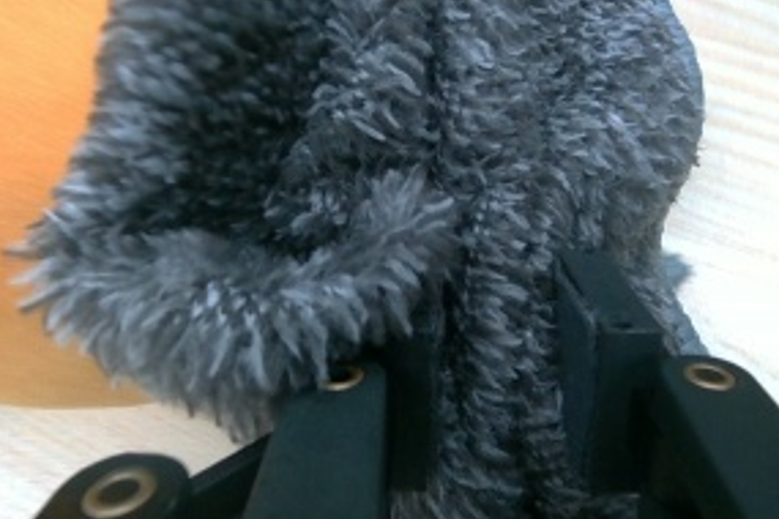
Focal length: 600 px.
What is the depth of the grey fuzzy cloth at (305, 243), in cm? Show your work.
Physical span ≈ 10.7 cm
Edges: (25, 243), (660, 243)
Span in the image = 660 - 25 = 635 px
Distance = focal length * physical span / span in the image = 600 * 10.7 / 635 = 10.1 cm
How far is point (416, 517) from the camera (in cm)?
9.0
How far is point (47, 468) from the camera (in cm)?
13.7
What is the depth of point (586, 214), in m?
0.100
